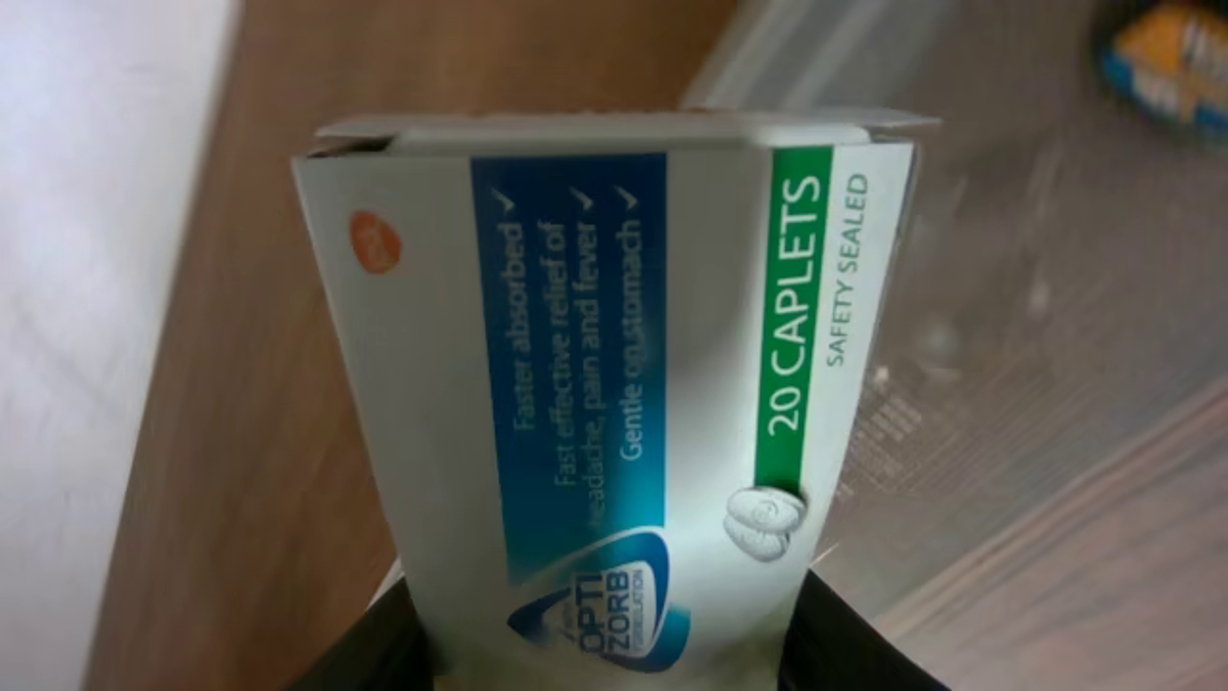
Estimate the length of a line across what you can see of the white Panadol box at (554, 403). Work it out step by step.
True size ≈ 4.9 cm
Opposite edges: (360, 405), (857, 400)
Apparent size = √((857 − 360)² + (405 − 400)²) = 497 px
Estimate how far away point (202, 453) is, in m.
0.426
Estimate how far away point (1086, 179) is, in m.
0.160
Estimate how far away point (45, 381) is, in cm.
37.4
